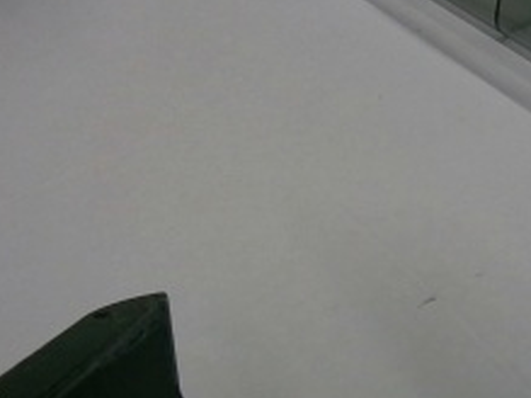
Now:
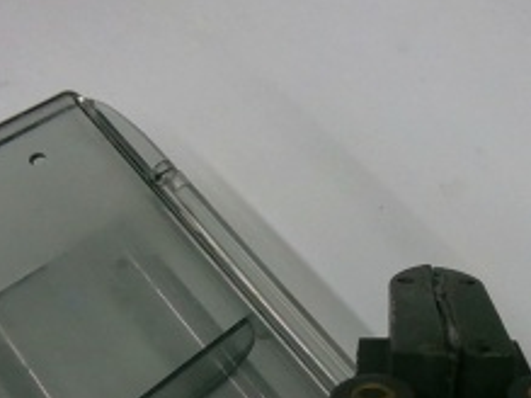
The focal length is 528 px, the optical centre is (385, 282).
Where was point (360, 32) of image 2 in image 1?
out of view
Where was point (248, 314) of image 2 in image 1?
out of view
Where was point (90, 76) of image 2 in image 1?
out of view
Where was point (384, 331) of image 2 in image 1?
out of view
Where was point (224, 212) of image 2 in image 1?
out of view
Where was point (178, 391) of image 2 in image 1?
out of view
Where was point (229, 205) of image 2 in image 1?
out of view
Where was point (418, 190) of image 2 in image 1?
out of view
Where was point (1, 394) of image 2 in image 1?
out of view
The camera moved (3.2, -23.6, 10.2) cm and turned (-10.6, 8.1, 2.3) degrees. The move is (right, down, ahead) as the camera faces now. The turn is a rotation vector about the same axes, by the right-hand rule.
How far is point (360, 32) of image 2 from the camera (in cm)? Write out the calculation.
Match in image 1: out of view, so can't triangulate
Depth by eye ≈ 20.0 cm
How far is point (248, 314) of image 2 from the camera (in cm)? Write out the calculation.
Match in image 1: out of view, so can't triangulate
Depth by eye ≈ 14.9 cm
